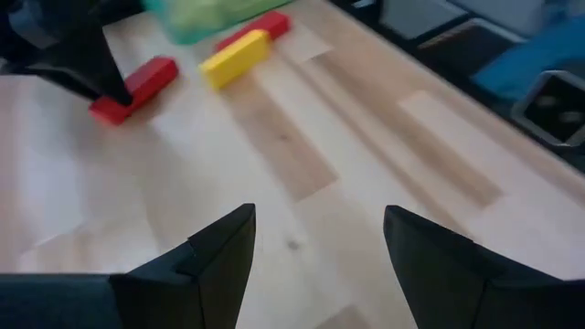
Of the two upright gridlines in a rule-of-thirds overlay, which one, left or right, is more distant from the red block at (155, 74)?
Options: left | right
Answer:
right
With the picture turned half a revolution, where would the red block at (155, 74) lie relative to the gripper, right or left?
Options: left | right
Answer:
right
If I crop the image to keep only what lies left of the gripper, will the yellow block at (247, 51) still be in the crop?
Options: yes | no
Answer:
yes
